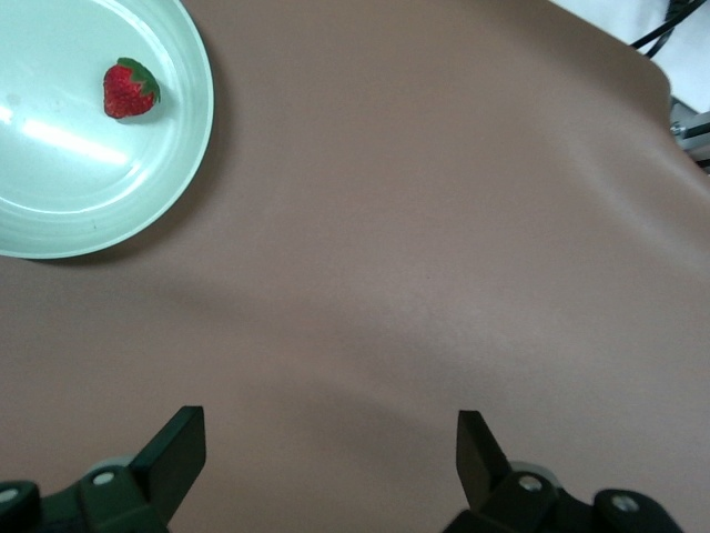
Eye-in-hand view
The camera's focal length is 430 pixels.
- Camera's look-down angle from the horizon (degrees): 78
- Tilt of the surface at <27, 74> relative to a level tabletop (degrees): 0
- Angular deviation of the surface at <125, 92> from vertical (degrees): 72
